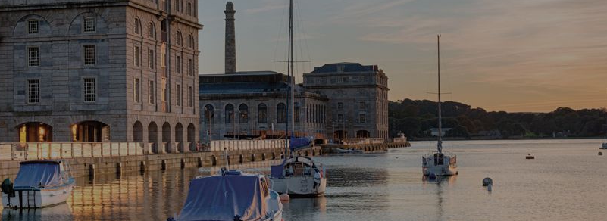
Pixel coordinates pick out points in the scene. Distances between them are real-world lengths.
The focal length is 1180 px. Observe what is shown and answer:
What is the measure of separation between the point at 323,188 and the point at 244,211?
32.1 m

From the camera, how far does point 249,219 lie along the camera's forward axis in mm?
31759

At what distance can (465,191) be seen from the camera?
2767 inches

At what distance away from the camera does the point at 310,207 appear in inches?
2142

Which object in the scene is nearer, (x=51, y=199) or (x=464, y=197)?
(x=51, y=199)

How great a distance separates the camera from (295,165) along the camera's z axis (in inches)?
2421

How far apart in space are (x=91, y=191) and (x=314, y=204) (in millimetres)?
13972

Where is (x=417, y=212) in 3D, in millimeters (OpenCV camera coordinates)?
(4967, 4453, 52478)

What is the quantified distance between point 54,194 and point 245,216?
21960 millimetres

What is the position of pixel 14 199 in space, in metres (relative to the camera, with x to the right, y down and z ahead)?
(-12.50, 3.87, 50.13)

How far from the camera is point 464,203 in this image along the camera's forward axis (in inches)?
2327

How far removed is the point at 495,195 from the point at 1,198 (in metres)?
27.8

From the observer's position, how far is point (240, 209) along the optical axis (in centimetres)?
3182

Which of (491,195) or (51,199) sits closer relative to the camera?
(51,199)

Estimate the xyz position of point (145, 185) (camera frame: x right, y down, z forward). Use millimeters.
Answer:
(-9410, 4509, 69847)

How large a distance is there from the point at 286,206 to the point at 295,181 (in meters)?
6.15

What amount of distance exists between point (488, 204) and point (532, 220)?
957 centimetres

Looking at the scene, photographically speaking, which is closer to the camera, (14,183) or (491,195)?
(14,183)

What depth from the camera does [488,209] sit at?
55.1m

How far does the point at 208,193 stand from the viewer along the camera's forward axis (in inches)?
1271

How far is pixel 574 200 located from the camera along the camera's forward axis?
6246 cm
